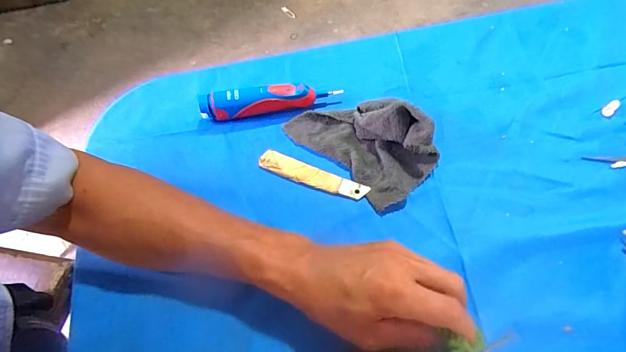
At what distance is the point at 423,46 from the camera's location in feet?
1.475

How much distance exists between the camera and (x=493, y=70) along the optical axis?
42.9 cm

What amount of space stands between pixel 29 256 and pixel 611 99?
2.784 feet

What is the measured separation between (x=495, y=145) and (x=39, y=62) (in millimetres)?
1638

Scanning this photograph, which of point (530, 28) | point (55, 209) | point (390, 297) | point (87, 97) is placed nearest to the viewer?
point (390, 297)

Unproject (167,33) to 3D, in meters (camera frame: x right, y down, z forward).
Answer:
(-0.616, -0.604, 1.492)

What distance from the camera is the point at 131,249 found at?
1.013 ft

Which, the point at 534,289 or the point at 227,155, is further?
the point at 227,155

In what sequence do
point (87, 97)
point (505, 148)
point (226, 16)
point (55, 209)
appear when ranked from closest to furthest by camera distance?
point (55, 209), point (505, 148), point (87, 97), point (226, 16)

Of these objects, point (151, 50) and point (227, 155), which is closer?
point (227, 155)

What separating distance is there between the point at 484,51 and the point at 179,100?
38.4 centimetres

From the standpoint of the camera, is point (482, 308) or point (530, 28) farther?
point (530, 28)

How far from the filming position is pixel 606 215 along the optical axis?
0.344 metres

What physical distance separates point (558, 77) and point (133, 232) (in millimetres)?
488

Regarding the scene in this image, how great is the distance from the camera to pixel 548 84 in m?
0.414

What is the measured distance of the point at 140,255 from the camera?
311 mm

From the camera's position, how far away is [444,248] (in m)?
0.338

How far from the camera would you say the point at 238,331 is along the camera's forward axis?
317mm

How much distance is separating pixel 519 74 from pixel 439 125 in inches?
5.02

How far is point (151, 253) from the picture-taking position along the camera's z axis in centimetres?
30.9

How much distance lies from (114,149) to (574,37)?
1.876 ft

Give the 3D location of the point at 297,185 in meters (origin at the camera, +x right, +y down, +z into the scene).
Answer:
(-0.016, 0.010, 0.374)

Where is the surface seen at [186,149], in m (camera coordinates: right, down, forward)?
(-0.143, -0.030, 0.399)
